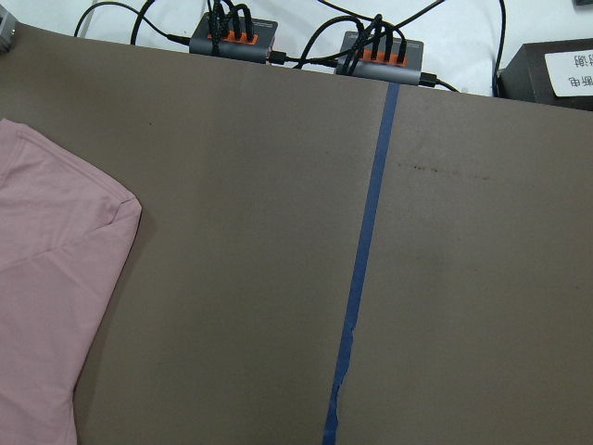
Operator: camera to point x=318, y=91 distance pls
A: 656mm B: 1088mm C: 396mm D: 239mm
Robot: C
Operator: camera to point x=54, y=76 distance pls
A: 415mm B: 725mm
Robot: A
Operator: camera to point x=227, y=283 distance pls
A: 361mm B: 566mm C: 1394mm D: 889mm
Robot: A
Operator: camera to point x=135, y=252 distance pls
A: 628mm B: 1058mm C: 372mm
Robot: C
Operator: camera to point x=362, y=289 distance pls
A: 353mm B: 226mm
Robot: A
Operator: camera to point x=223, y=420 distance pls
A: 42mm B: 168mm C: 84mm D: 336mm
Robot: D
